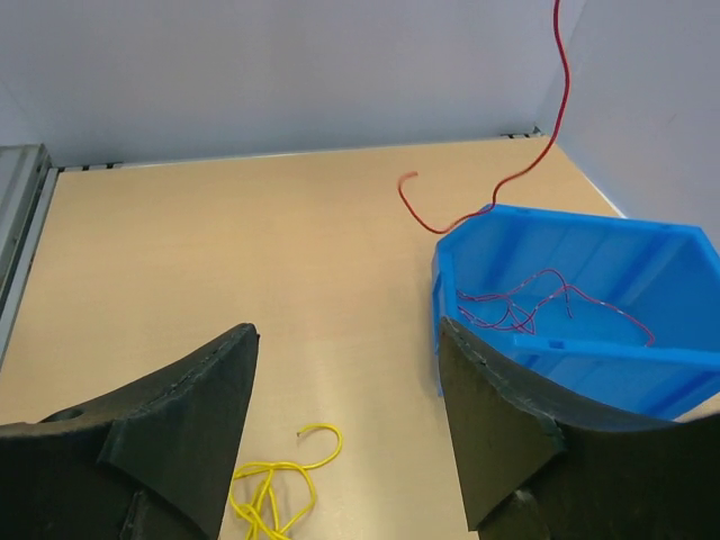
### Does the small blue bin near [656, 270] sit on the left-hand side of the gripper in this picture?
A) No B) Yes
A

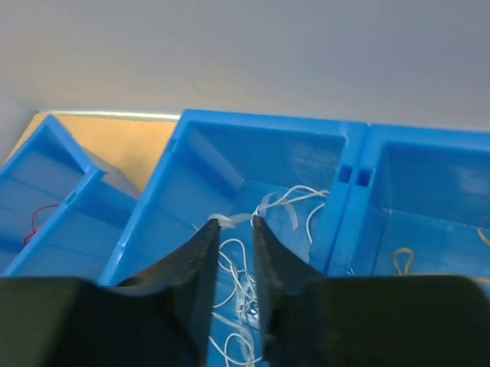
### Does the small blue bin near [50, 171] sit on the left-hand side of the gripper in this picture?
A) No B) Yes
B

